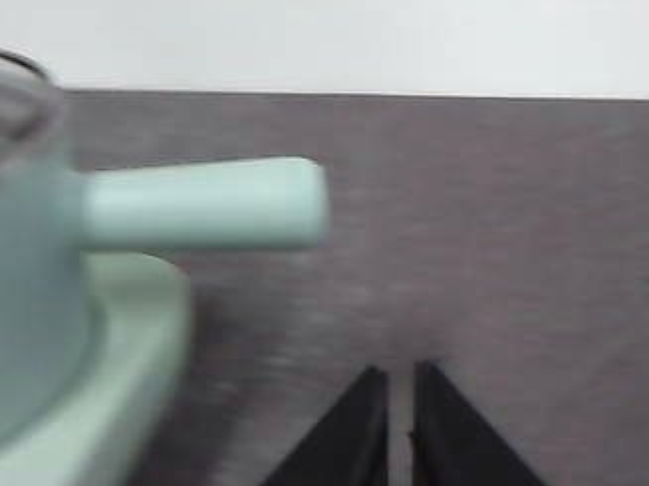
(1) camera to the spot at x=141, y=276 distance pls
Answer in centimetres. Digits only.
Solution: 36.8
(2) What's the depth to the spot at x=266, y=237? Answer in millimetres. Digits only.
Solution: 302
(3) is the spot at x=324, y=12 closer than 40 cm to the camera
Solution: No.
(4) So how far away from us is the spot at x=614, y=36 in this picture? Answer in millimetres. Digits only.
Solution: 685
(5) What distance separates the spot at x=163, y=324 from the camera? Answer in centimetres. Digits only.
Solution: 34.2
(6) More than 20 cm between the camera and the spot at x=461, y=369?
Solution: Yes.
